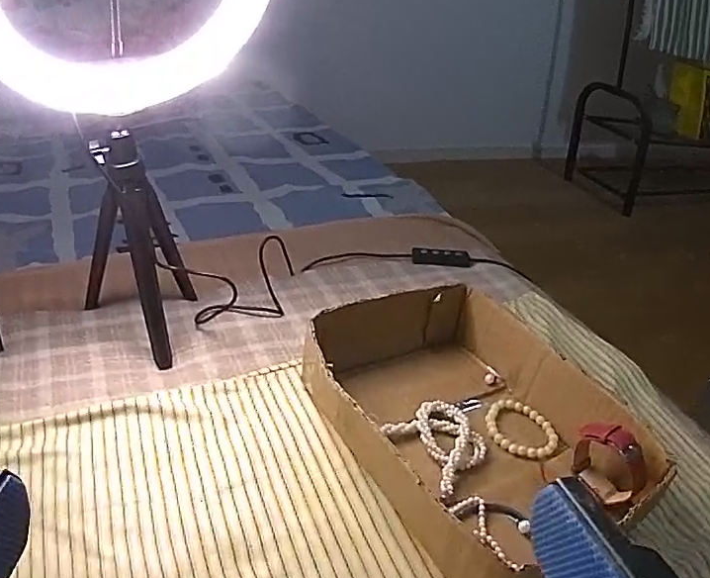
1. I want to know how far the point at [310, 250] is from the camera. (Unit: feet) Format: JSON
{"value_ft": 2.3}
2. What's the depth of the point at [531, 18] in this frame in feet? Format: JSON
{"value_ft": 6.6}
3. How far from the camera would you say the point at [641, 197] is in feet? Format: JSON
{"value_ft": 6.7}
